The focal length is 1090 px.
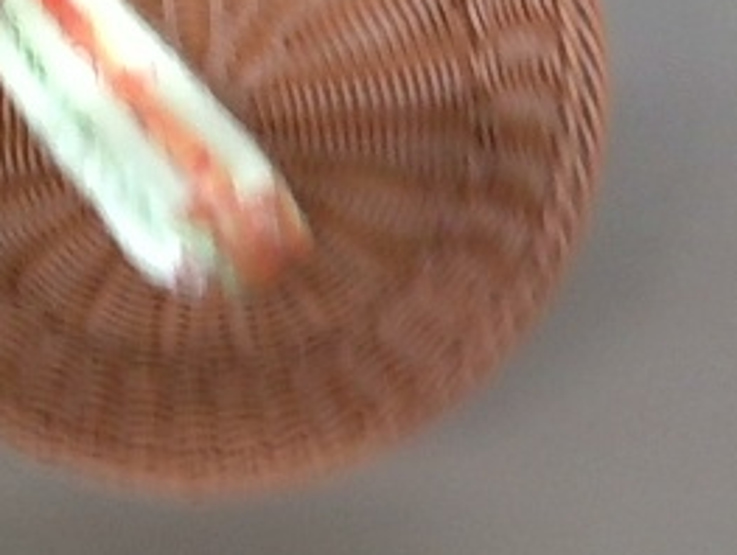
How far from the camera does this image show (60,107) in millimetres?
344

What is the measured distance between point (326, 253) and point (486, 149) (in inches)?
2.99

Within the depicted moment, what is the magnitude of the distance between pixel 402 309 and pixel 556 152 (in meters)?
0.091

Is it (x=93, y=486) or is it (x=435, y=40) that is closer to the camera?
(x=435, y=40)

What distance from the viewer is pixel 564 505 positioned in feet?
1.661

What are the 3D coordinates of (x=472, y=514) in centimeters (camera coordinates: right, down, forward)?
(4.7, 10.9, 50.4)

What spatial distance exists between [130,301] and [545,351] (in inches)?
7.10

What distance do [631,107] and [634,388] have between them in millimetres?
124

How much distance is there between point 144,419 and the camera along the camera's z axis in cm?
43.8

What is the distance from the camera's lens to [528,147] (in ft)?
1.370

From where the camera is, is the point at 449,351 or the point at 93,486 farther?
the point at 93,486

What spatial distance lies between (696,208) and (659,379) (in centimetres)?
7.8

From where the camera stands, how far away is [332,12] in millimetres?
422

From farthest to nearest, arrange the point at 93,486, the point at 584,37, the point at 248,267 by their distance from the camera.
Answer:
the point at 93,486
the point at 584,37
the point at 248,267

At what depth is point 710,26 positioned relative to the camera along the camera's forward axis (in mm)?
443

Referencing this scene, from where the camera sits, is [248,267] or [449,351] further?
[449,351]

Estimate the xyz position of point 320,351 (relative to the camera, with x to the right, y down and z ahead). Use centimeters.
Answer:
(-2.1, 3.1, 45.8)

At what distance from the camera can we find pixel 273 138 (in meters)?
0.433

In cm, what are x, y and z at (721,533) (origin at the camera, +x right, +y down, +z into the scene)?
(16.3, 11.9, 51.6)

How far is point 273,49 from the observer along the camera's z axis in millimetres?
424

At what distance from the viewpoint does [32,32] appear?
35.8cm

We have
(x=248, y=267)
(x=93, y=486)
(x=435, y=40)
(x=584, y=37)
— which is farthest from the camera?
(x=93, y=486)

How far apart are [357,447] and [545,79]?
0.156 m
